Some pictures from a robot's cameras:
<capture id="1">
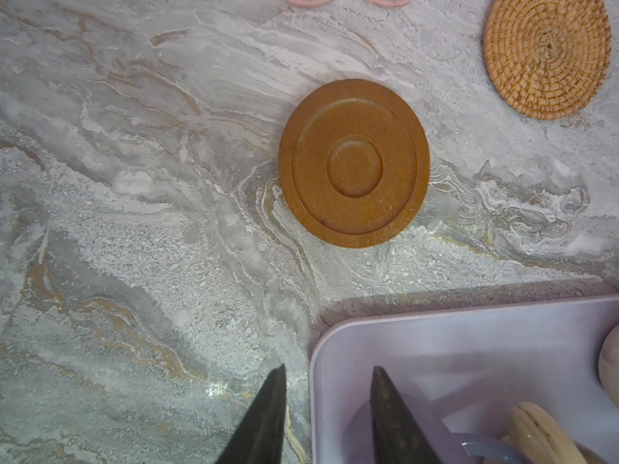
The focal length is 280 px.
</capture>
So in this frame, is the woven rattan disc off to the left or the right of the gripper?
right
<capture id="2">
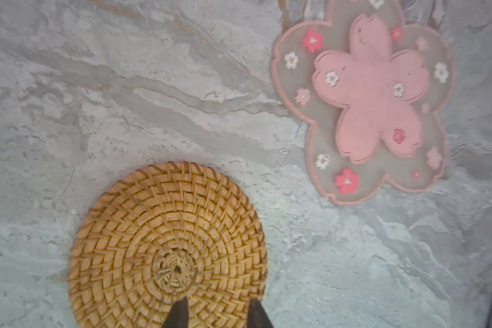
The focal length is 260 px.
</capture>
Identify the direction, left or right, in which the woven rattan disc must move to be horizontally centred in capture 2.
right
